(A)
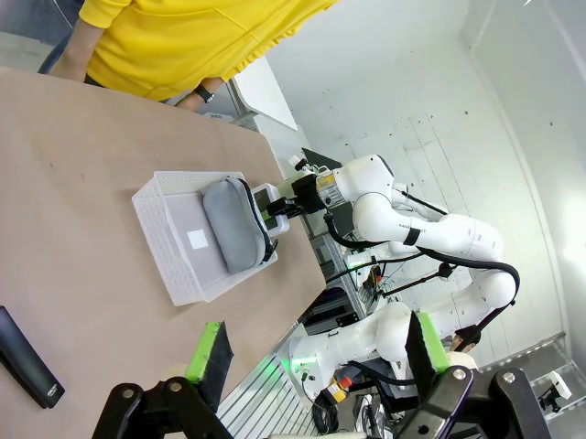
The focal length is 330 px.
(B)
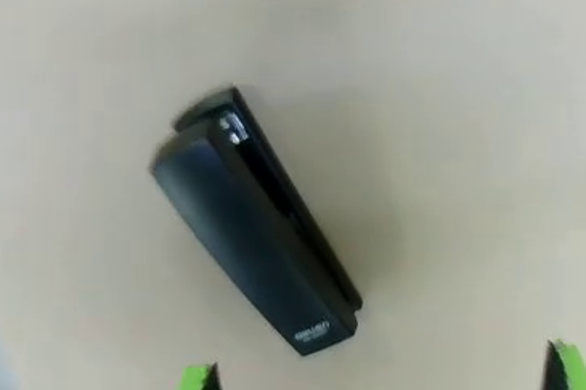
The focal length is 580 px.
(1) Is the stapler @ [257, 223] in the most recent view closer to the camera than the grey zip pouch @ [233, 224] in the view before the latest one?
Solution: yes
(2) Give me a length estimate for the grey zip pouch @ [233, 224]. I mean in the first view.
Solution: ~7.4 inches
